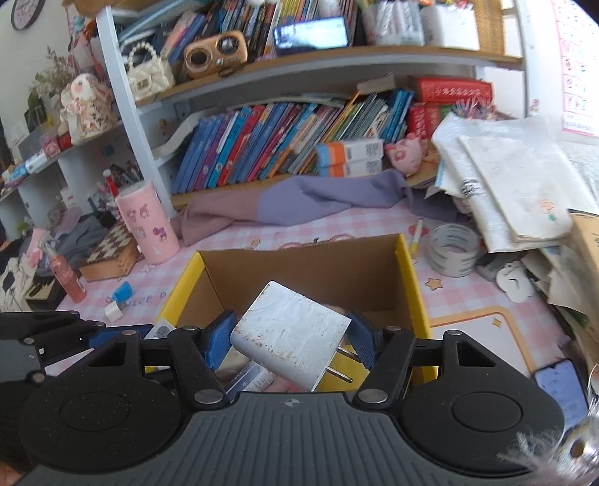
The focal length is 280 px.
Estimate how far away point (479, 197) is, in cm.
34.5
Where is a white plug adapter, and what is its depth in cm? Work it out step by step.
Pixel: (290, 335)
Edge pixels: (246, 311), (333, 357)
Size in pixels = √((333 − 246)² + (357 − 311)²) = 98 px
Physical size ≈ 4.4 cm
Distance from the camera = focal length × physical size ÷ size in pixels = 280 × 4.4 ÷ 98 = 12.6 cm
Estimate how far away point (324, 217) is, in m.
0.562
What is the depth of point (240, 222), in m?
0.593
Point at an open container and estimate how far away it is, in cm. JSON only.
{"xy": [300, 265], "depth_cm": 31.4}
